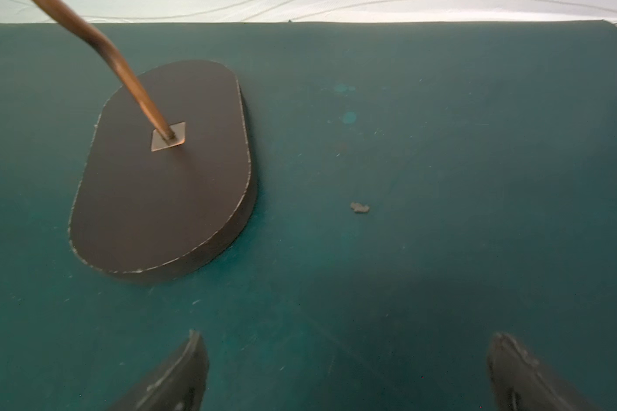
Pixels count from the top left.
What's the spacing between the jaw tips and the dark-based hook stand @ (x=163, y=172) (cm)? Answer in JSON.
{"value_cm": 19.4}
